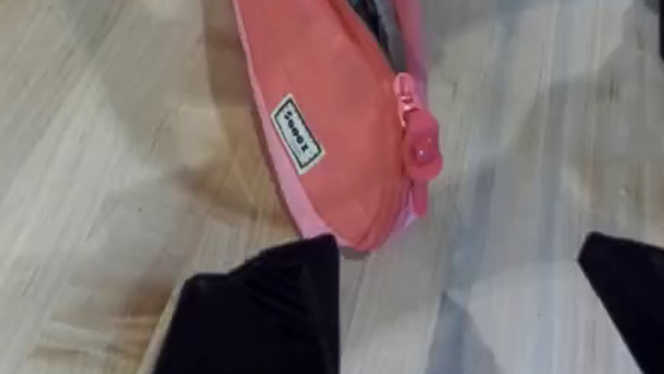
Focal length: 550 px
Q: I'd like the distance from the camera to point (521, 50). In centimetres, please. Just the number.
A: 41.6
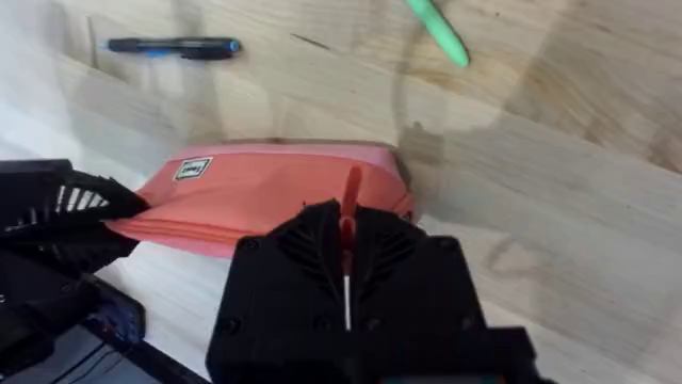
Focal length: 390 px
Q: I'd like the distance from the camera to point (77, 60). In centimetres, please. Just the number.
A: 36.8
